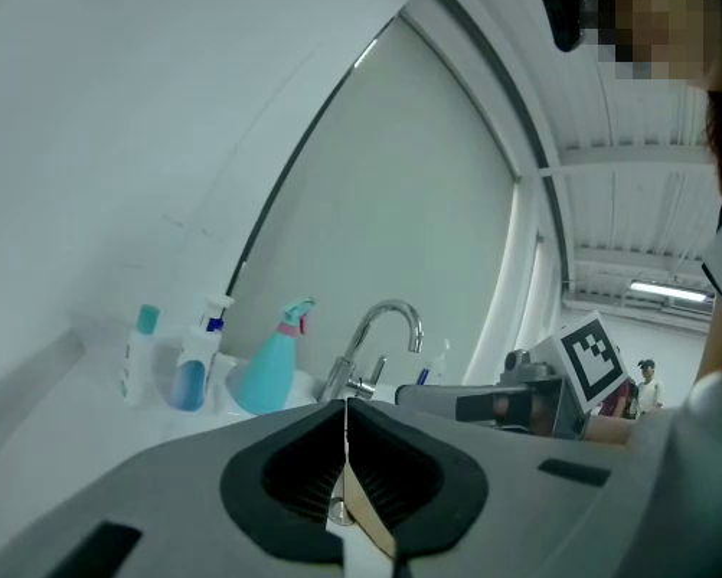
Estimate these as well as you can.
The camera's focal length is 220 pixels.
Measured from the camera, pixel x=167, y=368 is 258mm away.
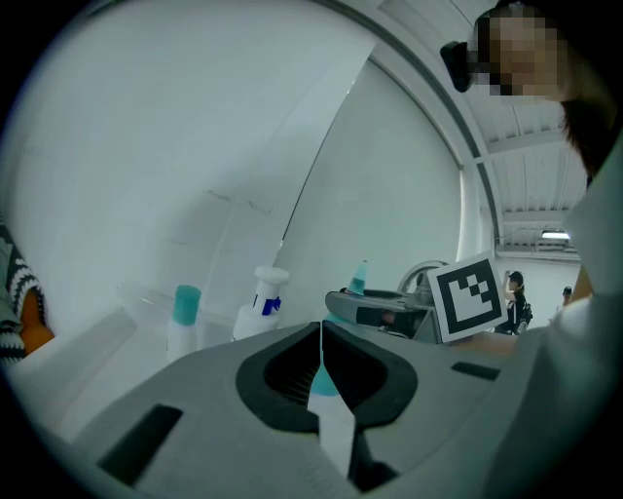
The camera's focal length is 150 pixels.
Measured from the camera, pixel x=421, y=163 is 736mm away.
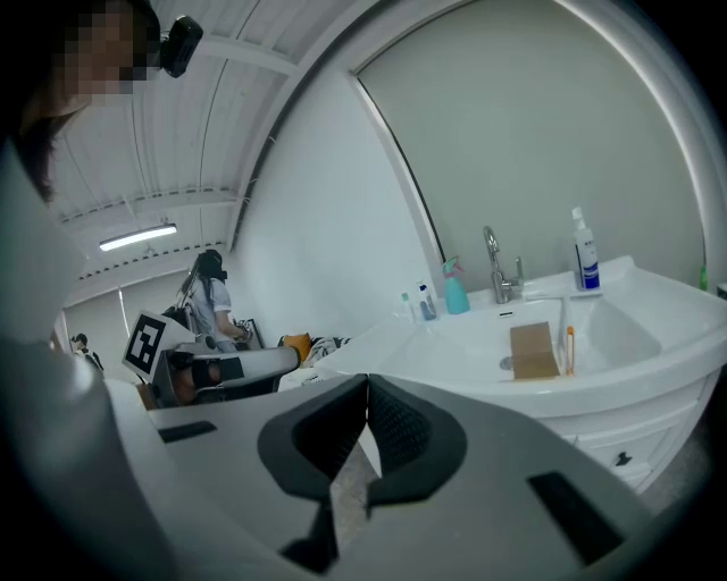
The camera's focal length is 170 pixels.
Measured from the camera, pixel x=294, y=360 is 165mm away.
